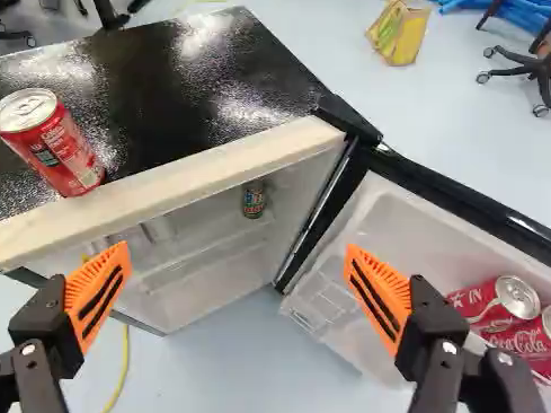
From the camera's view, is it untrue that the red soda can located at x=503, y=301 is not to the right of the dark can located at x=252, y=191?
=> Yes.
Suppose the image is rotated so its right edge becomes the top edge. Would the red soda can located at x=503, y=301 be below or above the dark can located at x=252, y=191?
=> Above.
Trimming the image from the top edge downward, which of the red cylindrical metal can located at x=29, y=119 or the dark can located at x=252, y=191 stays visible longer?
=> The dark can.
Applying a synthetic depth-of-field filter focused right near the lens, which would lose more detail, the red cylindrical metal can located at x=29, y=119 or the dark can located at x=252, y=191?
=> The dark can.
